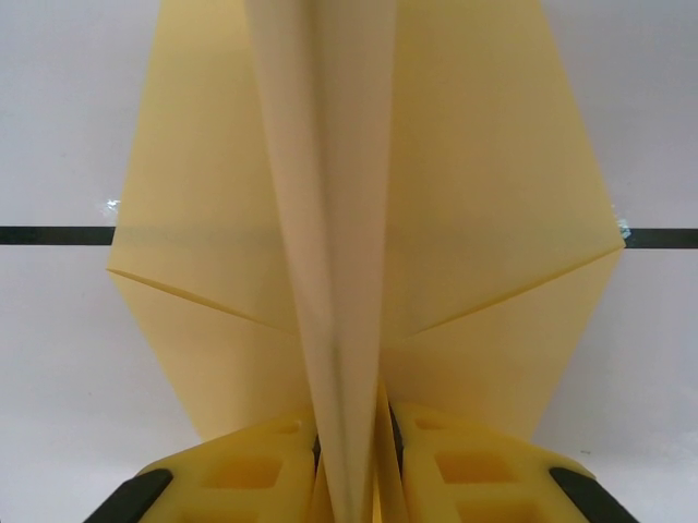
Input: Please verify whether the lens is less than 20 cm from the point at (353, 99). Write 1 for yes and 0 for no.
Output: 1
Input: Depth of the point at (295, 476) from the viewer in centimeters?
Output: Depth: 6.2 cm.
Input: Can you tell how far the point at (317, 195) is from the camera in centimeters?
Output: Maybe 8.7 cm.
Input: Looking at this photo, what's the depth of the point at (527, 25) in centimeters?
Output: The point at (527, 25) sits about 7.6 cm away.
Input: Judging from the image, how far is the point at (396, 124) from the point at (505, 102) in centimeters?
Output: 2.0 cm
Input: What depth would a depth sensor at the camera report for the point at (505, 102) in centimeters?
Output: About 7.7 cm.
